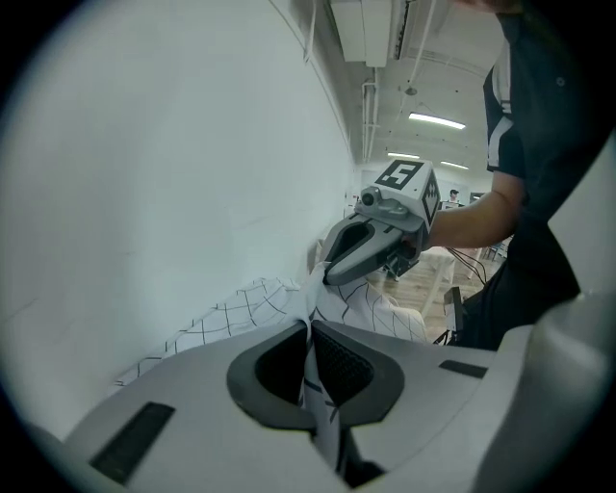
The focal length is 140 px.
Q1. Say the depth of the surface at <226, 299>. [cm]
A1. approx. 38.3 centimeters

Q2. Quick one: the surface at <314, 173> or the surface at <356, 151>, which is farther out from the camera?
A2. the surface at <356, 151>

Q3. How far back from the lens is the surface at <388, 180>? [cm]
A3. approx. 16.3 centimeters

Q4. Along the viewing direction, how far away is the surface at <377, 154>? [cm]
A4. approx. 463.8 centimeters

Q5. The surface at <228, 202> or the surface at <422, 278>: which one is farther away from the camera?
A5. the surface at <422, 278>

